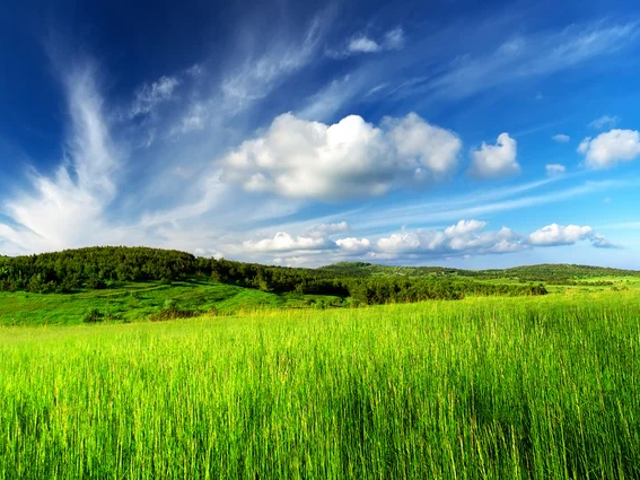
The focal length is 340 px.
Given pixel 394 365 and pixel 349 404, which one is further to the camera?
pixel 394 365

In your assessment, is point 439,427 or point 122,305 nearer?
point 439,427

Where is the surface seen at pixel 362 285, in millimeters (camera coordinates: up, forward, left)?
(-7333, 54939, -6875)

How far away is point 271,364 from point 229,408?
191 cm

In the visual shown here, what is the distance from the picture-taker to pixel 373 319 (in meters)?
12.1

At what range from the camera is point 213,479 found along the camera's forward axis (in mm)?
2855

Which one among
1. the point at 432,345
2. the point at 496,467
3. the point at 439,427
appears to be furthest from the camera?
the point at 432,345

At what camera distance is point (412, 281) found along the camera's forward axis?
206 ft

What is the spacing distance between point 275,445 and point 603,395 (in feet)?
11.9

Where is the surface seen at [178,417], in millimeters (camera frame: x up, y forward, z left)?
(-1934, 3717, 1536)

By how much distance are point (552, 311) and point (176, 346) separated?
12.9 metres

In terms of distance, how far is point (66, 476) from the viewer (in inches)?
122

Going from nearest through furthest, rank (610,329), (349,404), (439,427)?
(439,427), (349,404), (610,329)

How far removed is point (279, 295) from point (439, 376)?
138ft

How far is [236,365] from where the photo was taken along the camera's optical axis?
217 inches

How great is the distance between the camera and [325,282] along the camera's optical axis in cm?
5627

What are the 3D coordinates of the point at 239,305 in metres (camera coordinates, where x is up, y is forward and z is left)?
(-7.11, 36.85, 8.64)

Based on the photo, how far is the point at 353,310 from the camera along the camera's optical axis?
1800 cm

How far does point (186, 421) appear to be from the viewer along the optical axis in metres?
3.65

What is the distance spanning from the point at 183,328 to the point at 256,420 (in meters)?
13.2

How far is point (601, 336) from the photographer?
24.3ft

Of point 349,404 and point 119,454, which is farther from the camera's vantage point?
point 349,404

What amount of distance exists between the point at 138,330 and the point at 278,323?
680 centimetres
